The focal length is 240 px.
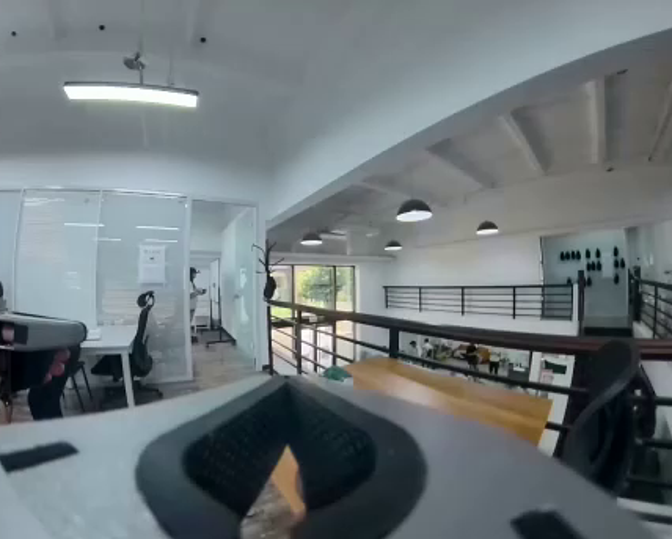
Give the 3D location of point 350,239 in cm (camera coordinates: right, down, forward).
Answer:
(39.9, -78.2, 625.7)

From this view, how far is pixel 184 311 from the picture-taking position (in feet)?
8.110

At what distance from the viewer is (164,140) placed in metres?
2.276

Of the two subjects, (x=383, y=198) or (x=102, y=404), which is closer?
(x=102, y=404)

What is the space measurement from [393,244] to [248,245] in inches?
208.09

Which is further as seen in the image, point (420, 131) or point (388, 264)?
point (388, 264)

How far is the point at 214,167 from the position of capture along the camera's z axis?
2699 millimetres

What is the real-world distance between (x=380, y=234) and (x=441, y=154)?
13.229 feet

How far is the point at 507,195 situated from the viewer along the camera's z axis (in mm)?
5526

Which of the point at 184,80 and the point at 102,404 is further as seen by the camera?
the point at 184,80

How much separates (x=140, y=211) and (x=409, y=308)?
7895 millimetres

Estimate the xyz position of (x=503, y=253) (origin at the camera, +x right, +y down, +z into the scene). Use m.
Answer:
(4.455, -0.387, 5.856)

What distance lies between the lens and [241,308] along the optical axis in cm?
344.5

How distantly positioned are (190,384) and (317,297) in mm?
5802

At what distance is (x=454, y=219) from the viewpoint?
669.4cm

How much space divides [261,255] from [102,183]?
2164mm

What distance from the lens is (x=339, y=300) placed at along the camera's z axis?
8562 mm

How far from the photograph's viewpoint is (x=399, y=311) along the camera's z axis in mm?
8374

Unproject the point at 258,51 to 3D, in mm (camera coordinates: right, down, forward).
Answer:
(-693, -2252, 1805)

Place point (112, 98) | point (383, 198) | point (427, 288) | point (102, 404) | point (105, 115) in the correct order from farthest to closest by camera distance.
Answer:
point (427, 288) → point (383, 198) → point (105, 115) → point (102, 404) → point (112, 98)

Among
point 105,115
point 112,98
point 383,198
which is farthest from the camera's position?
point 383,198

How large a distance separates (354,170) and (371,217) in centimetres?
562.9

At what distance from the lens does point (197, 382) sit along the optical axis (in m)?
2.412
